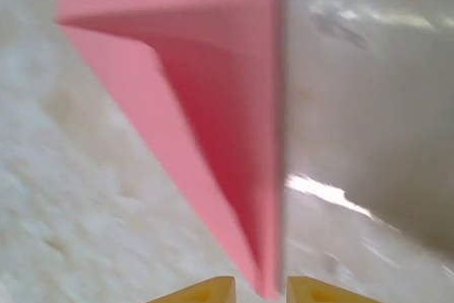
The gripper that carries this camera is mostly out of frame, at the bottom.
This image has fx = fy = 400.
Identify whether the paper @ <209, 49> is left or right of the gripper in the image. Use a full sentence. To reach the paper @ <209, 49>, the hand has to go left.
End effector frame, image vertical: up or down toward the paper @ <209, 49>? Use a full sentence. Pointing the TCP at the paper @ <209, 49> means moving it in the image up.
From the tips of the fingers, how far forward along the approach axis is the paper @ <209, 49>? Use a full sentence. Along where the gripper points, the separation between its tips and the paper @ <209, 49> is 59 millimetres.
